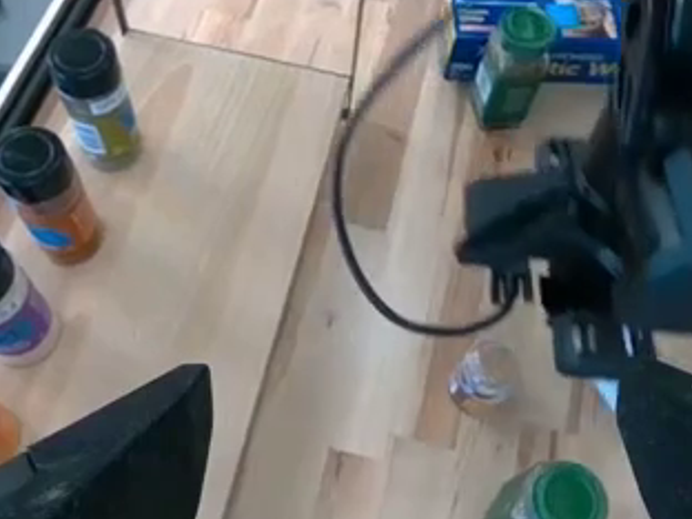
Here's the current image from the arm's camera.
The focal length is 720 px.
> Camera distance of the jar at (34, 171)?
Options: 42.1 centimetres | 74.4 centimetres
42.1 centimetres
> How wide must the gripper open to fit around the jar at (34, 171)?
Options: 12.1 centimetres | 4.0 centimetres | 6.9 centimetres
4.0 centimetres
